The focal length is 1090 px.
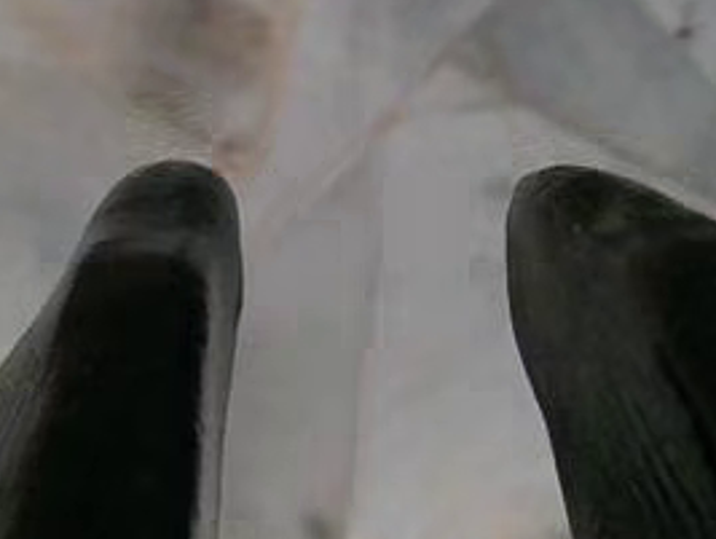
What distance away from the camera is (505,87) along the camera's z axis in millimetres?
689

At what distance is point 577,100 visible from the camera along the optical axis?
69.7cm

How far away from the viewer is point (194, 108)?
0.65 meters

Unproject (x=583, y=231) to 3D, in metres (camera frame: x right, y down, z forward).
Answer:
(0.018, -0.003, 0.090)

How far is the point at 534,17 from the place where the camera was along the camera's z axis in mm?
693

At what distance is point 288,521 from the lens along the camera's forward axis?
25.98 inches

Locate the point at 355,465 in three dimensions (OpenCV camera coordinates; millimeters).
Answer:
(-4, 114, 668)

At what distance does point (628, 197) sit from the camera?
0.301 ft

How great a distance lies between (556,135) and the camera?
694 mm

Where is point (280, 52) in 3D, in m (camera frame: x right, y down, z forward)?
(-0.048, -0.134, 0.662)

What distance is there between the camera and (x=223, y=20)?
65.5 centimetres

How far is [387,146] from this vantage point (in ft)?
2.21
